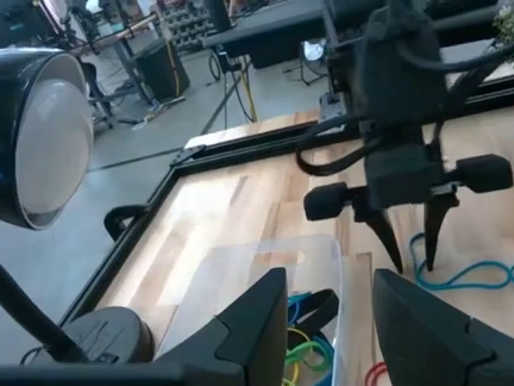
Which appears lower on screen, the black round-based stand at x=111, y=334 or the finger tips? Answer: the black round-based stand at x=111, y=334
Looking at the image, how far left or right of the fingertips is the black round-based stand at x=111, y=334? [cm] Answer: 20.6 to the left
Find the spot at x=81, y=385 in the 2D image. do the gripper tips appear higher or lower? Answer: higher
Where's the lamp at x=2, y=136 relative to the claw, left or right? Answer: left
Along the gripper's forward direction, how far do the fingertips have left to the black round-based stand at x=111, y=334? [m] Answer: 0.241
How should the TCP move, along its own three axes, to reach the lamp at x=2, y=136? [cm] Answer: 18.2 to the left, 2.4 up and 12.9 forward
